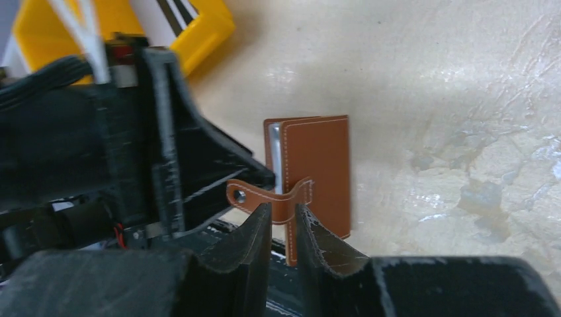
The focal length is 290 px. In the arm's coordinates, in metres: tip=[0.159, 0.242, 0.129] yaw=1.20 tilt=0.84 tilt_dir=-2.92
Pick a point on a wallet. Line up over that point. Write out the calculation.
Wallet: pixel (306, 141)
Going straight down, the gripper lands at: (352, 178)
Gap right in the picture ≈ -0.017 m
Gap up in the picture ≈ 0.033 m
Picture right, in the arm's axes = (cos(yaw), sin(yaw)) = (cos(1.20), sin(1.20)) = (0.362, 0.932)
Picture up, in the arm's axes = (-sin(yaw), cos(yaw)) = (-0.932, 0.362)
Move = gap right × picture right + gap up × picture up = -0.017 × (0.362, 0.932) + 0.033 × (-0.932, 0.362) = (-0.037, -0.004) m
Target = tip + move = (0.159, 0.242) + (-0.037, -0.004) = (0.122, 0.238) m
Distance to move = √((-0.037)² + (-0.004)²) = 0.037 m
Lined up before the move (within 0.02 m)? 0.037 ≥ 0.02, so no
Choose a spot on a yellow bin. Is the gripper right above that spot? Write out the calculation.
Yellow bin: pixel (42, 35)
Going straight down, the gripper lands at: (352, 178)
Gap right in the picture ≈ -0.378 m
Gap up in the picture ≈ 0.151 m
Picture right, in the arm's axes = (cos(yaw), sin(yaw)) = (cos(1.20), sin(1.20)) = (0.362, 0.932)
Picture up, in the arm's axes = (-sin(yaw), cos(yaw)) = (-0.932, 0.362)
Move = gap right × picture right + gap up × picture up = -0.378 × (0.362, 0.932) + 0.151 × (-0.932, 0.362) = (-0.278, -0.298) m
Target = tip + move = (0.159, 0.242) + (-0.278, -0.298) = (-0.119, -0.056) m
Distance to move = √((-0.278)² + (-0.298)²) = 0.408 m
Lined up (within 0.02 m)? 0.408 ≥ 0.02, so no
